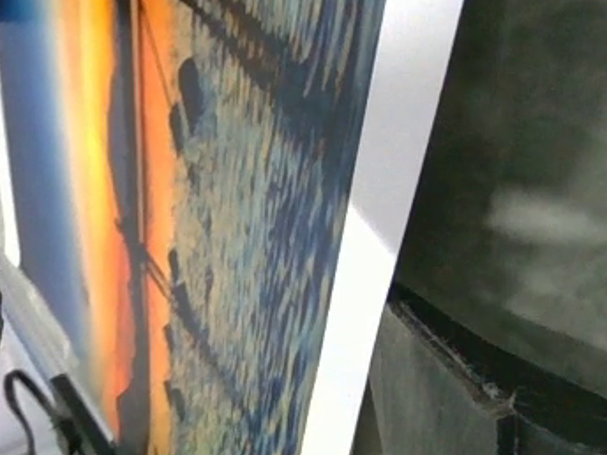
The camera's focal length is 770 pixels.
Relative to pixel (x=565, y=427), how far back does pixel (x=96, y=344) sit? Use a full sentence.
Seen from the camera, pixel (x=96, y=344) lies further off than pixel (x=565, y=427) by about 30.5 cm.
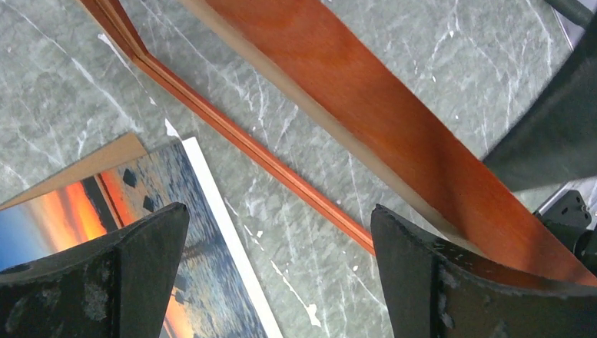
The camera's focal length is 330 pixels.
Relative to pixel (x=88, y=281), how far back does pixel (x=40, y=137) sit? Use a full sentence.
Seen from the camera, pixel (x=40, y=137) lies further off than pixel (x=88, y=281) by about 26.4 cm.
